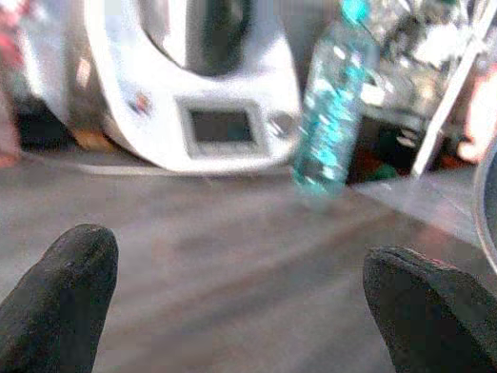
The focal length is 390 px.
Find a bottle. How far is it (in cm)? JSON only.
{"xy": [344, 57], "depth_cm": 44.3}
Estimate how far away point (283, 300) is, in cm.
29.3
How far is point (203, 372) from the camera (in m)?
0.22
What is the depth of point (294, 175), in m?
0.54
